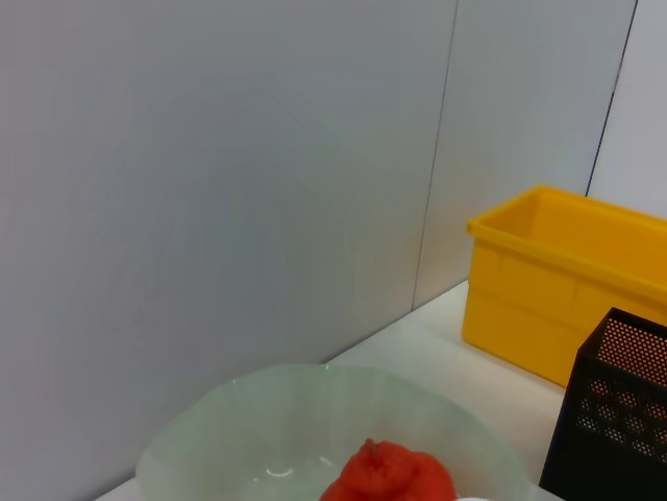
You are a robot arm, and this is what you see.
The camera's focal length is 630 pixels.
the point at [158, 168] camera depth ... 34.9 cm
farther target (the point at [547, 272], the point at [283, 442]) ... The point at [547, 272]
front-most of the point at [326, 208], the plate seen at [240, 437] ... The plate seen at [240, 437]
the point at [299, 418] observed depth ... 42.6 cm
the point at [270, 389] depth ... 42.3 cm
